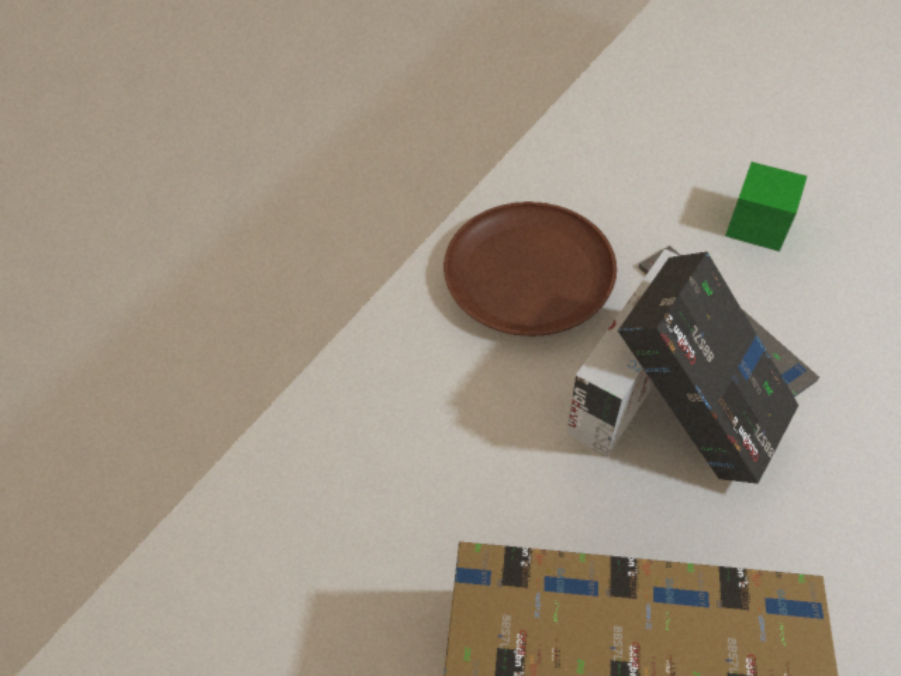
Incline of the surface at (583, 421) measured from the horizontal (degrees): 90
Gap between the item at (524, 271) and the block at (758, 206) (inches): 3.9
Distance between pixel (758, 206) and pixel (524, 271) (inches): 7.5
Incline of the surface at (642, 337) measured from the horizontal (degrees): 90
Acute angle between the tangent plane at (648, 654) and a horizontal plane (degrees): 0
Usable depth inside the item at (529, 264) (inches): 0.5
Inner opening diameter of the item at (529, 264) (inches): 5.2
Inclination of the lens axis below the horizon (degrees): 55
